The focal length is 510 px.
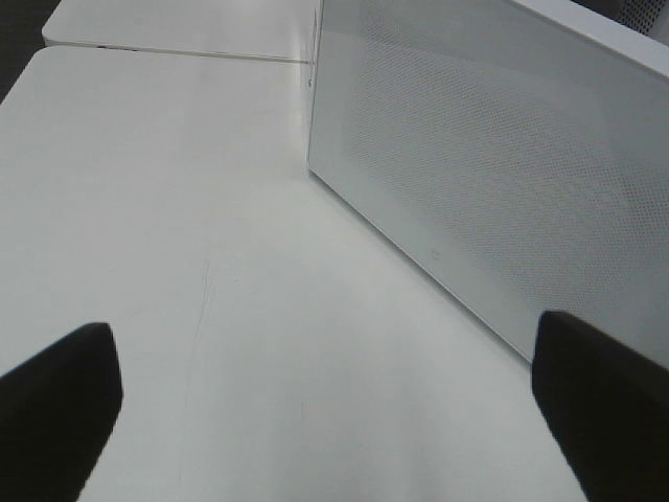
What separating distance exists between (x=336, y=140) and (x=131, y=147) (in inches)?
8.95

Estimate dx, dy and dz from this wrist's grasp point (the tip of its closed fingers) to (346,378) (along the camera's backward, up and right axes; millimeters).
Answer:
(-270, -82, 11)

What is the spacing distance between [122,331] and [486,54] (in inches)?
12.88

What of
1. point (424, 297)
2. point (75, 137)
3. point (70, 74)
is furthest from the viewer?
point (70, 74)

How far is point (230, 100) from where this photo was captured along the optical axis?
2.056 ft

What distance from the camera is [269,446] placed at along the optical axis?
35.1 cm

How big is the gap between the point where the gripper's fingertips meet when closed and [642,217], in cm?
24.2

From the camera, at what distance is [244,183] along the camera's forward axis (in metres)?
0.529

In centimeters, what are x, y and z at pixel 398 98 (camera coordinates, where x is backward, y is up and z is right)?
(-39.6, 9.9, 5.1)

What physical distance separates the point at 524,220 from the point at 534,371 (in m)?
0.248

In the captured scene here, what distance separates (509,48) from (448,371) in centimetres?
23.8

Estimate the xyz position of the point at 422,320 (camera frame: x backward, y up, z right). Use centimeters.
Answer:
(-43.3, -7.8, 7.6)

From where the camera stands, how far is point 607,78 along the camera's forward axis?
0.271m

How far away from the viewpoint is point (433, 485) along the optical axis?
344mm

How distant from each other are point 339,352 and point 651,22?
382 millimetres

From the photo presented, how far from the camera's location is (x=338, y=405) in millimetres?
376

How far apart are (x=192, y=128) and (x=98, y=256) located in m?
0.197

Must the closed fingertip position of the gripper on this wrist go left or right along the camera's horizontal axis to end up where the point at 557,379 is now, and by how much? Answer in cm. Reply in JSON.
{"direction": "right", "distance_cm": 4.9}

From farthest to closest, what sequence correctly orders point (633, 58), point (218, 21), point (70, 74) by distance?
point (218, 21)
point (70, 74)
point (633, 58)

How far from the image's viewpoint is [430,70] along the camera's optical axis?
0.361 m

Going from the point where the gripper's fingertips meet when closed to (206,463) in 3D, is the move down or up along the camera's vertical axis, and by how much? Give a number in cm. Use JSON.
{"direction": "down", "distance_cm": 12.2}

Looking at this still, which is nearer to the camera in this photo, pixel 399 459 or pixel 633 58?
pixel 633 58

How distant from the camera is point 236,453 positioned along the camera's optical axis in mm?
346

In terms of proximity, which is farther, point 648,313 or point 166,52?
point 166,52

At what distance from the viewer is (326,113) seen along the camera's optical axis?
1.563 ft

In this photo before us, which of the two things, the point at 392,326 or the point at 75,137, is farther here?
the point at 75,137

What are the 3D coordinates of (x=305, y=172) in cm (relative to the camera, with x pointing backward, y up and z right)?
(-55.1, 6.0, -2.9)
